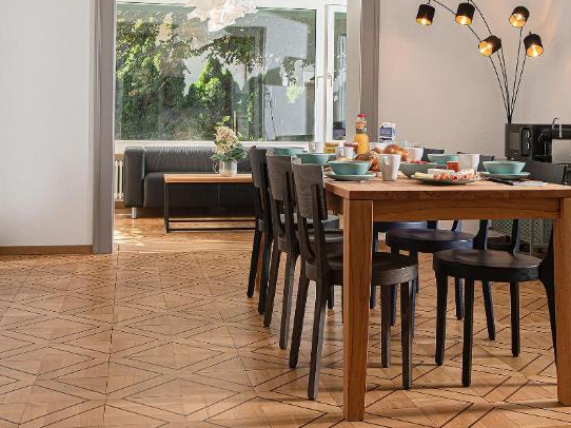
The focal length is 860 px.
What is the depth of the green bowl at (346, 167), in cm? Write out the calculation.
Edges: (330, 168), (369, 168)
Actual size ≈ 15.0 cm
Size in the image = 369 - 330 = 39 px
Distance from the camera = focal length × actual size / size in the image = 860 × 15.0 / 39 = 330.8 cm
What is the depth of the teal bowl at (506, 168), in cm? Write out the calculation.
Edges: (482, 166), (523, 169)
Actual size ≈ 15.8 cm
Size in the image = √((523 - 482)² + (169 - 166)²) = 41 px
Distance from the camera = focal length × actual size / size in the image = 860 × 15.8 / 41 = 331.4 cm
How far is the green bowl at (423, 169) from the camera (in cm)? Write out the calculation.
Edges: (399, 170), (445, 169)
Actual size ≈ 18.6 cm
Size in the image = √((445 - 399)² + (170 - 169)²) = 46 px
Distance from the camera = focal length × actual size / size in the image = 860 × 18.6 / 46 = 347.7 cm
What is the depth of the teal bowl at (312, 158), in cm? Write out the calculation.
Edges: (295, 157), (329, 159)
Actual size ≈ 15.2 cm
Size in the image = √((329 - 295)² + (159 - 157)²) = 34 px
Distance from the camera = focal length × actual size / size in the image = 860 × 15.2 / 34 = 384.5 cm
